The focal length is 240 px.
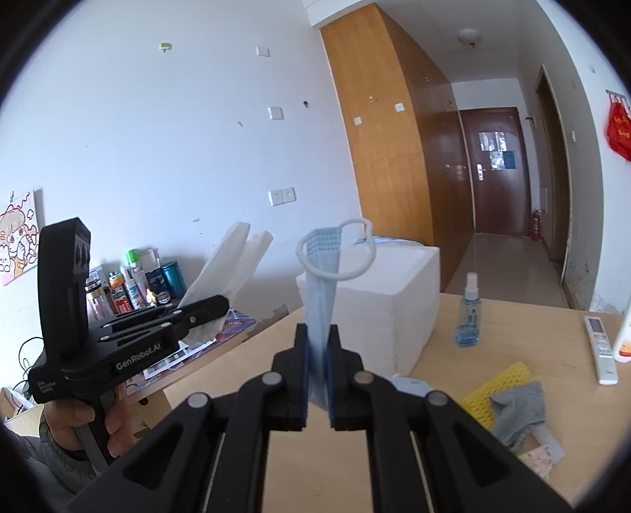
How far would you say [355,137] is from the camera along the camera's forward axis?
1.651 m

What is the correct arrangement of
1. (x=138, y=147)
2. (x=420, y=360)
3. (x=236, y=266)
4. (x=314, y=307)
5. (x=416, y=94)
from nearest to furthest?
(x=314, y=307), (x=236, y=266), (x=420, y=360), (x=138, y=147), (x=416, y=94)

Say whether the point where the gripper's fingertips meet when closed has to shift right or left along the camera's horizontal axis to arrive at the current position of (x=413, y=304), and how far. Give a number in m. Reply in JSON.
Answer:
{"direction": "right", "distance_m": 0.123}

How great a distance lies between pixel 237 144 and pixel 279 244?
1.975 feet

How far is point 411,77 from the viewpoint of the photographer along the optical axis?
127.6 cm

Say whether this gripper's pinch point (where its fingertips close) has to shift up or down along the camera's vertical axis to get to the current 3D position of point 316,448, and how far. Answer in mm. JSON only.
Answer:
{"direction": "down", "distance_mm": 187}

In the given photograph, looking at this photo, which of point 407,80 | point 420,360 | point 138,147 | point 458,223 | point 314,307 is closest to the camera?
point 314,307

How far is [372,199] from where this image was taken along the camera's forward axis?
1.779 meters

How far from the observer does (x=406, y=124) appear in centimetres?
135.1

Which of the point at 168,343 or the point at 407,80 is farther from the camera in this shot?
the point at 407,80

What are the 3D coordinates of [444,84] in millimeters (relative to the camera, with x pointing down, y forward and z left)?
(-2425, 2150, -1691)

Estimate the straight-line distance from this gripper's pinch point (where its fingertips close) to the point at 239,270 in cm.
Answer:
11.1

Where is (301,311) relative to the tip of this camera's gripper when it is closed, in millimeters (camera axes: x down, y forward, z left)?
(72, 475, 40)

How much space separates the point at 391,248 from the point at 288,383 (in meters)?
0.384

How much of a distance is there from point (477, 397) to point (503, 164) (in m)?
3.931

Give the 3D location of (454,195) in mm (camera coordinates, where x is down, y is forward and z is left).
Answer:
(-737, 2077, -1393)

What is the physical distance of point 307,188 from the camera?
1.457 meters

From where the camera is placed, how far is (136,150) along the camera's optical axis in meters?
0.731

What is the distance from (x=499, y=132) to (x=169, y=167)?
4.072 metres

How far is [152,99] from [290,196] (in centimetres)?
96.7

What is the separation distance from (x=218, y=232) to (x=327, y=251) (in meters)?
1.088

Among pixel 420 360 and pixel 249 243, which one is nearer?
pixel 249 243

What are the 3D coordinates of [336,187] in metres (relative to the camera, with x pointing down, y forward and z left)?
(-0.579, 1.654, -0.144)

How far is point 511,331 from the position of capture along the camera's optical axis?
0.330m

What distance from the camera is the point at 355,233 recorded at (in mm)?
1828

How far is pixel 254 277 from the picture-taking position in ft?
4.121
